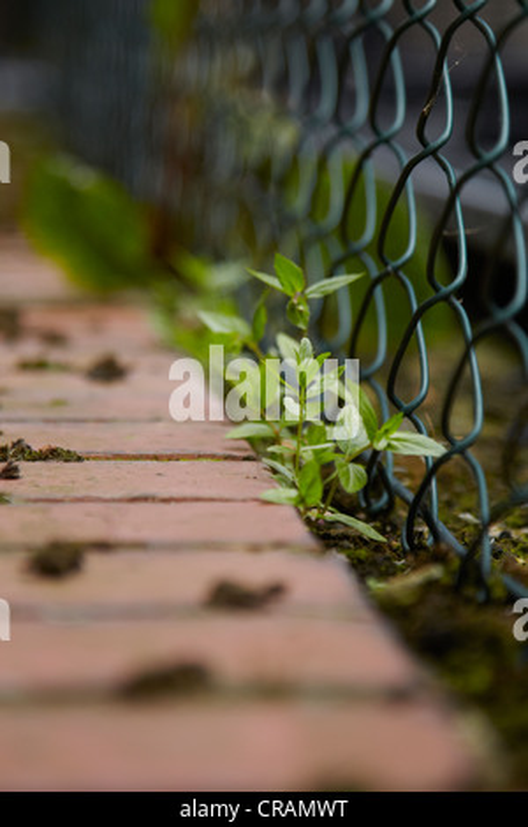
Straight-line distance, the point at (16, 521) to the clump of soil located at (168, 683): 13.9 cm.
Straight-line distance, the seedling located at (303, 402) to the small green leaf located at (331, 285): 5.5 cm.
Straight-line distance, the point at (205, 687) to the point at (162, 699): 1.5 cm.
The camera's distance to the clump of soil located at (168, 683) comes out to 52.2 cm.
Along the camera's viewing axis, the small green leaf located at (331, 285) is 68.5 cm out.
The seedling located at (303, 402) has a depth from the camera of 67.3 cm.
